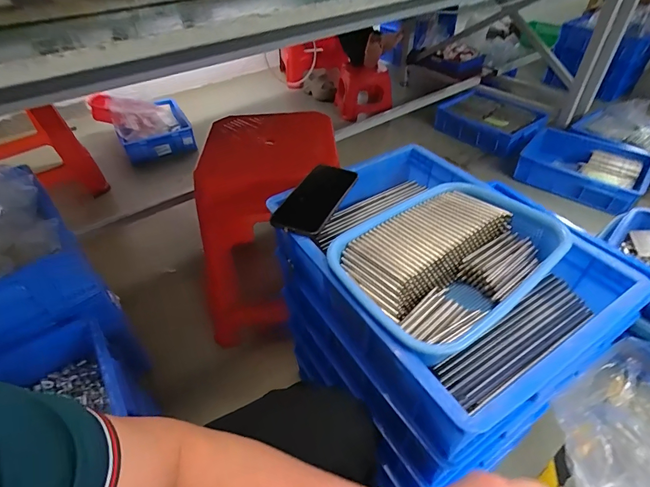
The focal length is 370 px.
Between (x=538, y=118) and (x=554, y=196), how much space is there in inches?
17.10

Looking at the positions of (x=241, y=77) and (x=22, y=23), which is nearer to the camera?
(x=22, y=23)

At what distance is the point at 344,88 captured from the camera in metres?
1.920

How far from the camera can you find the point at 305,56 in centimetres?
210.8

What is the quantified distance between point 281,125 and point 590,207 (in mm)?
1145

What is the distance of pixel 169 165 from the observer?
1.612 meters

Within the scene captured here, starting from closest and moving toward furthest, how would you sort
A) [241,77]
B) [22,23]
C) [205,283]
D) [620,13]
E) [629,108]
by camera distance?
1. [22,23]
2. [205,283]
3. [620,13]
4. [629,108]
5. [241,77]

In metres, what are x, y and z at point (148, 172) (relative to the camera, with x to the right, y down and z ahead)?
(-0.798, -0.323, 1.671)

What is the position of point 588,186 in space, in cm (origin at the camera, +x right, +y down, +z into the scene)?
(91.2, -19.6, 128.3)

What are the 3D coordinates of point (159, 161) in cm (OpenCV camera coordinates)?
(-71.6, -35.5, 159.5)

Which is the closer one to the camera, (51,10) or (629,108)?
(51,10)

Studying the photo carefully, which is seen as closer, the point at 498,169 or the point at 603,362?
the point at 603,362

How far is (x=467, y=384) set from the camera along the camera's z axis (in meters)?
0.412

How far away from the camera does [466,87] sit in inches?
71.08

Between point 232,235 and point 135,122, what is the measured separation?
2.402 ft

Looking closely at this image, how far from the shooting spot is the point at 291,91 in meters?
2.078

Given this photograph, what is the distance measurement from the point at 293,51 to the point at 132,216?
4.556 ft

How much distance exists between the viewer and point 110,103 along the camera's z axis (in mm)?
1485

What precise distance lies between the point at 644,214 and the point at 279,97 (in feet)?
5.815

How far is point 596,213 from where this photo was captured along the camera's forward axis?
4.234 ft

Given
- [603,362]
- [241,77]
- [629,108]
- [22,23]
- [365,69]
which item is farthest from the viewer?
[241,77]

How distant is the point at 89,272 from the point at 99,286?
1.49 inches

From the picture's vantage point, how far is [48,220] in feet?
2.251
